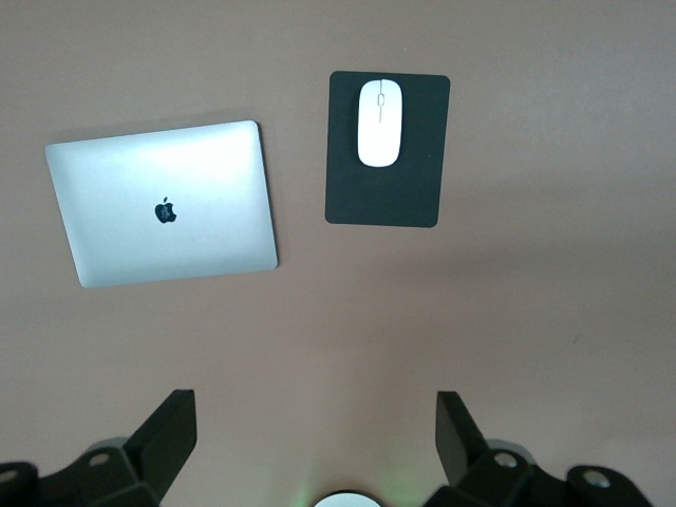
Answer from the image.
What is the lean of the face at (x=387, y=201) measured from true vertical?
90°
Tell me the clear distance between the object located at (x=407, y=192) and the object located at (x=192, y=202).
7.9 cm
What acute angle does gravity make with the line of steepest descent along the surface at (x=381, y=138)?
81°
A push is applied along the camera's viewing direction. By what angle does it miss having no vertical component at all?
77°
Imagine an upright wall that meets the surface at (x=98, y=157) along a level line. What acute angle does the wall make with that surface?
88°
